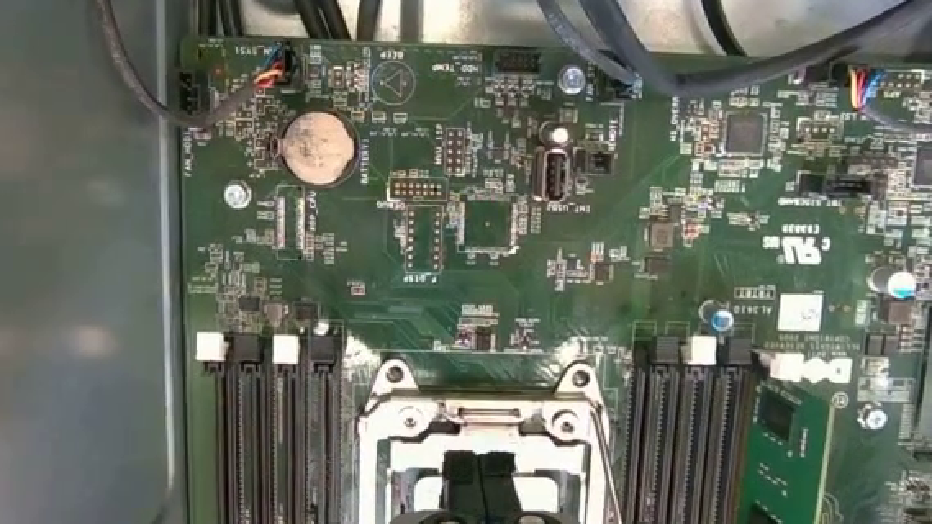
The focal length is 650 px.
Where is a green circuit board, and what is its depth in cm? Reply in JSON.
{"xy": [495, 218], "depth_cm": 18.9}
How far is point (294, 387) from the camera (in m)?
0.19
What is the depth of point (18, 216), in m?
0.12
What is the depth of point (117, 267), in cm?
15.5
